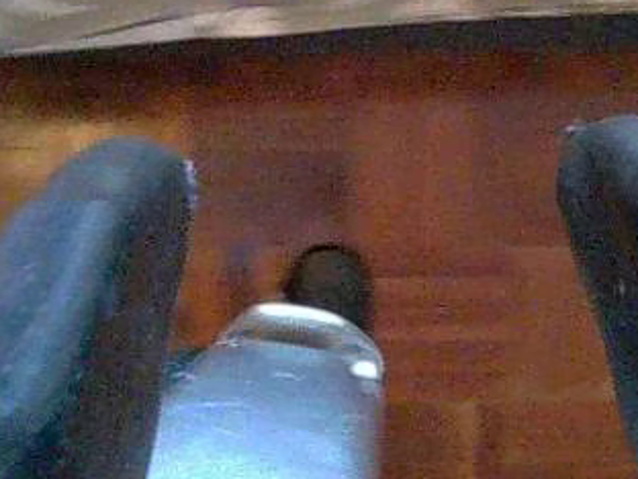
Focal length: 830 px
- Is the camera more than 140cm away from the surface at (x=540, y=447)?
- No
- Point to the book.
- This photo doesn't show any book.
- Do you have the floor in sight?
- Yes
